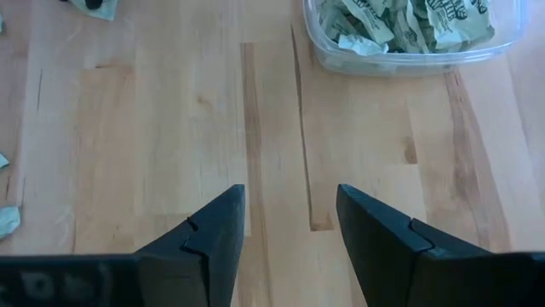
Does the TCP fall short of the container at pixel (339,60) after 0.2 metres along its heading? No
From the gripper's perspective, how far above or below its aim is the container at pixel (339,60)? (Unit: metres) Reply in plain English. Just 0.048 metres up.
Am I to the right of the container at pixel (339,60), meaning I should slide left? No
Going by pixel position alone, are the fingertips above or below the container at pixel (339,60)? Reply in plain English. The fingertips appear below the container at pixel (339,60) in the picture.
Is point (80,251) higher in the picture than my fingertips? No.
